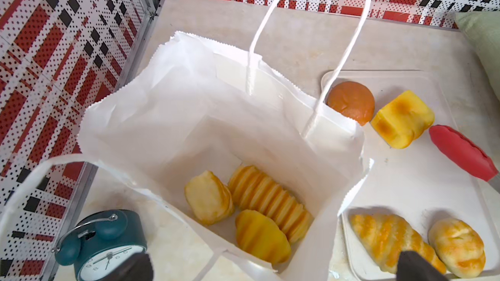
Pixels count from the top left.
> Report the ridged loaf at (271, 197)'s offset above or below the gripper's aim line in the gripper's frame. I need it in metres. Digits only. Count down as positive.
0.199
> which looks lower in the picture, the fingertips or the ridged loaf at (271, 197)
the fingertips
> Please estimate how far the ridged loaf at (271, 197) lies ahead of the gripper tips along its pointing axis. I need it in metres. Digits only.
0.250
